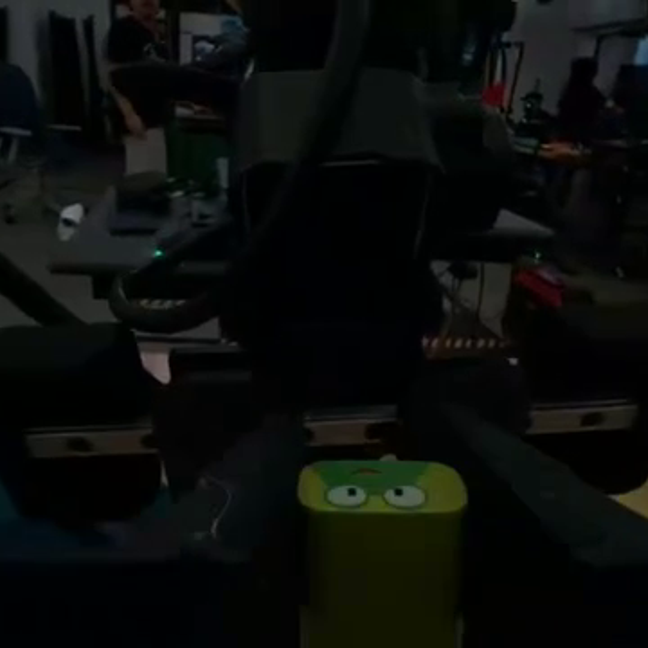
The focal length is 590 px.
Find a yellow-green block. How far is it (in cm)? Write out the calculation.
Location: (384, 504)
Opposite edges: (306, 554), (458, 554)
Size in the image = 458 − 306 = 152 px
Physical size ≈ 2.1 cm
Distance from the camera = focal length × physical size ÷ size in the image = 590 × 2.1 ÷ 152 = 8.2 cm
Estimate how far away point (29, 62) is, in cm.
480.1
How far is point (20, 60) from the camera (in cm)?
480.5
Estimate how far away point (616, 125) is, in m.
4.225
